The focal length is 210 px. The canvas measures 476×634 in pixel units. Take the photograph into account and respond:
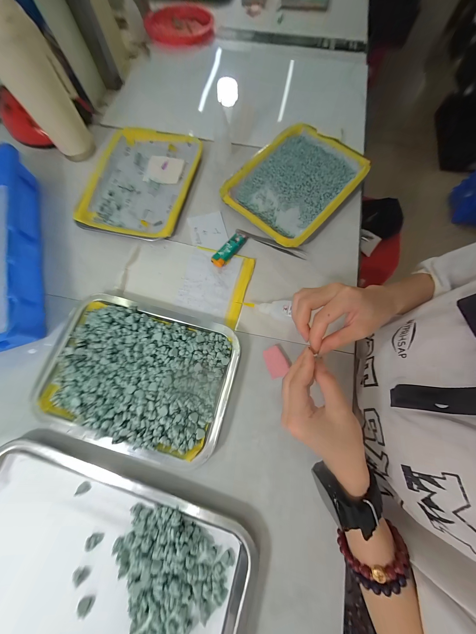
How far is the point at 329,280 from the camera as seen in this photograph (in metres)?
0.364

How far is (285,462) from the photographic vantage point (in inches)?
11.04

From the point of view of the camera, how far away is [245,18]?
2.089 feet

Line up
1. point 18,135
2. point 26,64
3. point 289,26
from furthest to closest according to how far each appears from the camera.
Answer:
point 289,26 → point 18,135 → point 26,64

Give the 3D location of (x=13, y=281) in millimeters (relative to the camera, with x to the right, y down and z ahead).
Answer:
(-320, -51, 302)

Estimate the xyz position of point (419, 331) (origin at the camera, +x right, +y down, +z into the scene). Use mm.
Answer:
(211, 17, 247)

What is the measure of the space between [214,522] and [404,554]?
0.626 feet

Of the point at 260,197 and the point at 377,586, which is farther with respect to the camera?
the point at 260,197

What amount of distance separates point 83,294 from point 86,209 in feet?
0.530

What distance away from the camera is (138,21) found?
0.582m

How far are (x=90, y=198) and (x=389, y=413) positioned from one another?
57.5 centimetres

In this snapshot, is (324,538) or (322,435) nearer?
(322,435)

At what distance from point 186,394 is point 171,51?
3.032ft

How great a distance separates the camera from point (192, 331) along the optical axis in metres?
0.322

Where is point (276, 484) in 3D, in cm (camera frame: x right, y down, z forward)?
(4.9, 21.5, 27.3)

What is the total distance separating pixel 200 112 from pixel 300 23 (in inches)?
15.54

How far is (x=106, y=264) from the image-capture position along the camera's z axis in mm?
371

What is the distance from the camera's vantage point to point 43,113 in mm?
372

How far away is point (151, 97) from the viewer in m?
0.729

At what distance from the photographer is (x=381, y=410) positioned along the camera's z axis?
24.7 cm

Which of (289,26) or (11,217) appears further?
(289,26)

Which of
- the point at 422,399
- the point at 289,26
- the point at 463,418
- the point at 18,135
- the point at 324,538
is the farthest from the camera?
the point at 289,26
